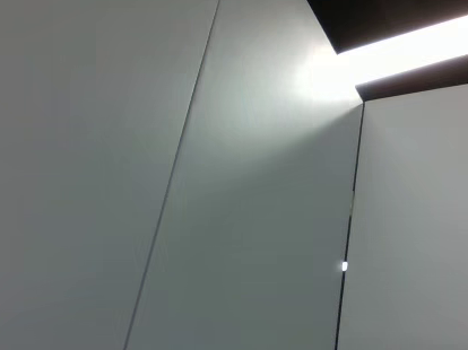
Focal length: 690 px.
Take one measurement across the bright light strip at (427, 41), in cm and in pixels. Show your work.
Real span ~ 14.7 cm
Opposite edges: (424, 29), (434, 62)
Span in the image = sqrt((434 - 424)**2 + (62 - 29)**2) = 34 px
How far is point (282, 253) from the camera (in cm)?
86.4
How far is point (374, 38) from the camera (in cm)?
288.8
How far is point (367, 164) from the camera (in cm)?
112.6
